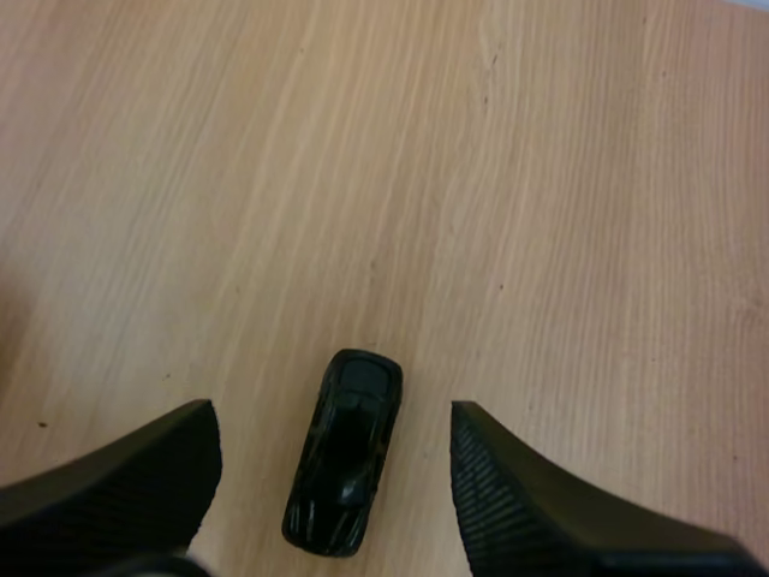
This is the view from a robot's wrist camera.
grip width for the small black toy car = 2.7 cm
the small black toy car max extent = 6.5 cm
